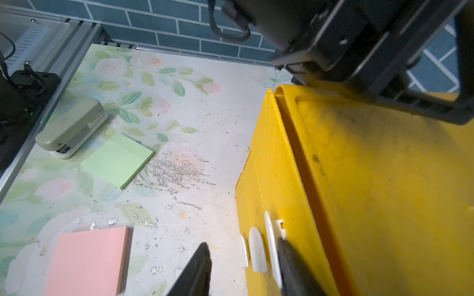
To grasp the green note seen at <117, 160>, the gripper must open about 8.1 centimetres.
